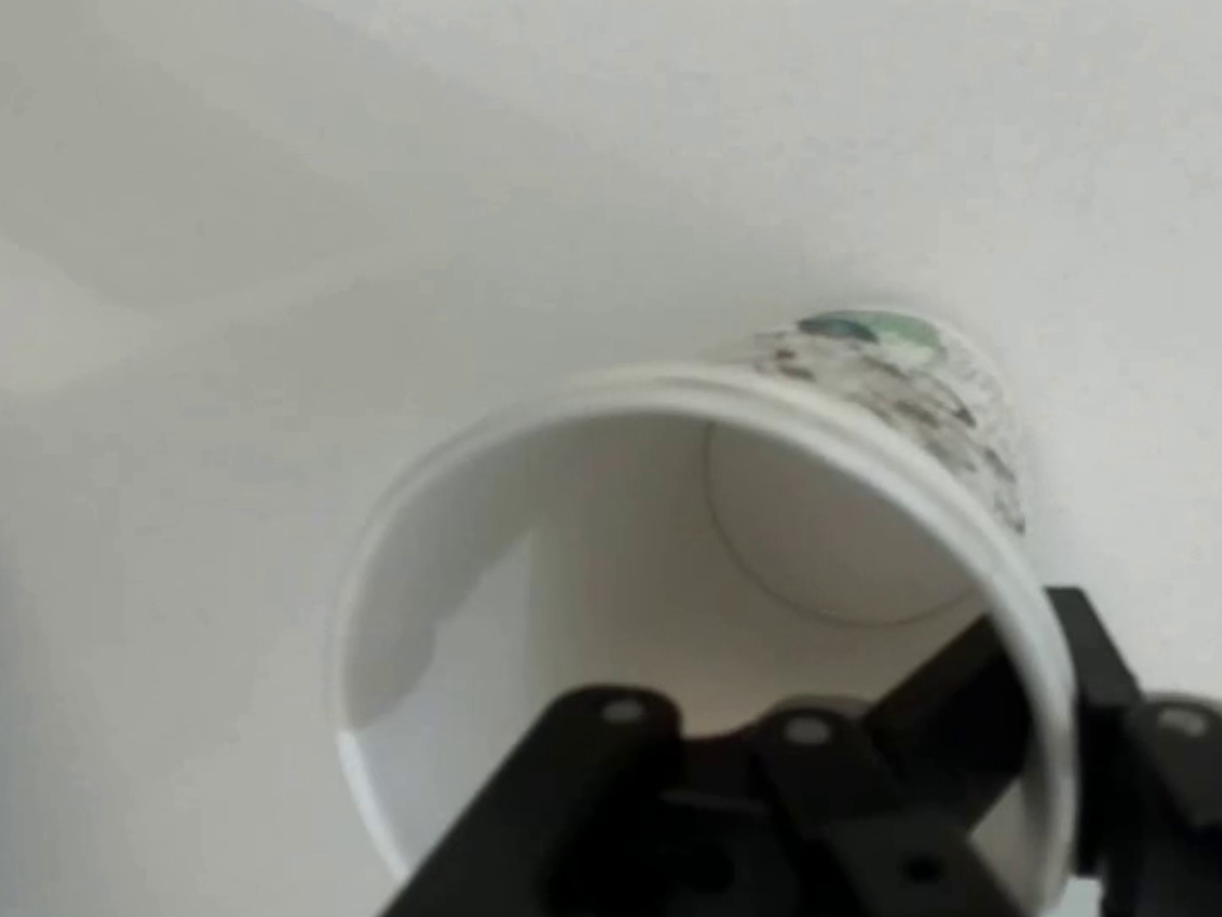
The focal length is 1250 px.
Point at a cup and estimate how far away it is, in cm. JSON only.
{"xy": [717, 528], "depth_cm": 26.3}
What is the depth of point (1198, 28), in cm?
22.7
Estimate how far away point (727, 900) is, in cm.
10.4
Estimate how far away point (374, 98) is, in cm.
26.5
